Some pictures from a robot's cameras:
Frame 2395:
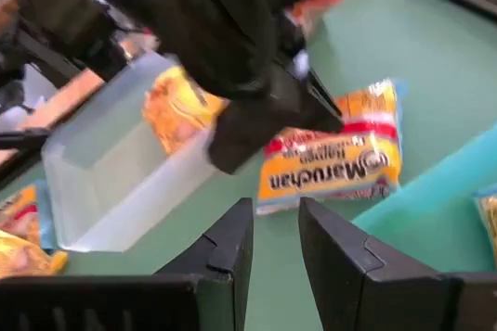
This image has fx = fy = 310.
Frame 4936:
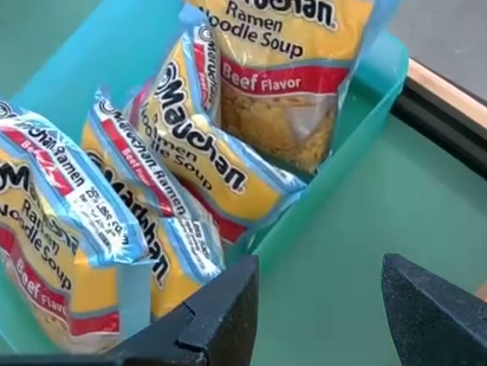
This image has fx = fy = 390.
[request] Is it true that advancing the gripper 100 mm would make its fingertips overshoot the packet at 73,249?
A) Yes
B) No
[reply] A
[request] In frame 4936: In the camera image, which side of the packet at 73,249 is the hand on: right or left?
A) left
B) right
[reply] B
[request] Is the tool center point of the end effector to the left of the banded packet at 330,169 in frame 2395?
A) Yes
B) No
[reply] A
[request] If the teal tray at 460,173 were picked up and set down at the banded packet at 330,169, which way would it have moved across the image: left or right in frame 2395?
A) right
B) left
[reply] B
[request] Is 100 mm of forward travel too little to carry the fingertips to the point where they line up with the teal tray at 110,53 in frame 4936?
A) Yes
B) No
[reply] A
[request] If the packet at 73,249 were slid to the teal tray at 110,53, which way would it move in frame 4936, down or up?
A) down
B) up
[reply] B
